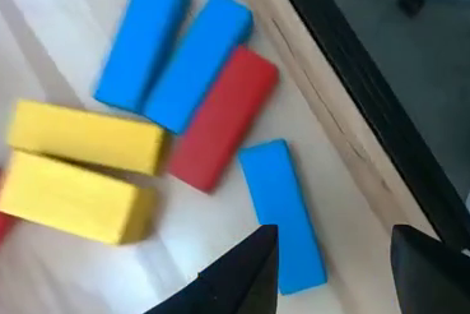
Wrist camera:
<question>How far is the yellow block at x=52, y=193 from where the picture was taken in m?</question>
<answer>0.188 m.</answer>
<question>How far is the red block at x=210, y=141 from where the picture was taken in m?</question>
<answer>0.209 m.</answer>
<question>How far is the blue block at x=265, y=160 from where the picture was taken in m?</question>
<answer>0.208 m.</answer>
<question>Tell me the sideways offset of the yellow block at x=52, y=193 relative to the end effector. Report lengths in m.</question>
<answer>0.120 m left.</answer>
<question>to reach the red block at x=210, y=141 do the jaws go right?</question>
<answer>No.</answer>
